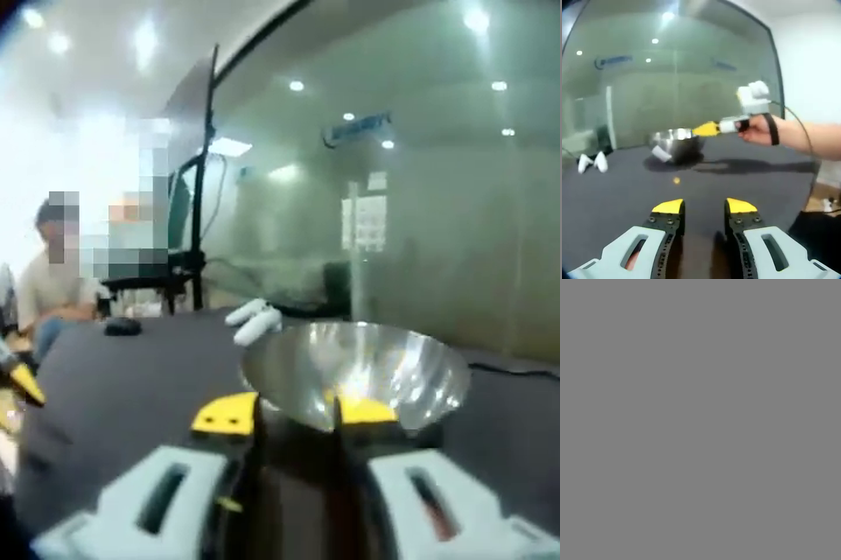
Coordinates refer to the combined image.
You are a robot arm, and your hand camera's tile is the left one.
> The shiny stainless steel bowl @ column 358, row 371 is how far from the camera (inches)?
10.0 inches
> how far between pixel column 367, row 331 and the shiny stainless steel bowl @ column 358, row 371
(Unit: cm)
5.5 centimetres
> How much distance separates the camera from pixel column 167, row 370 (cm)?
33.7 centimetres
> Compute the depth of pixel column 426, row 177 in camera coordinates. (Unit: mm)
437 millimetres
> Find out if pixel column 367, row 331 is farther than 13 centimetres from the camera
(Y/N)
Y
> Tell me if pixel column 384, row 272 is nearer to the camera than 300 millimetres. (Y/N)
N
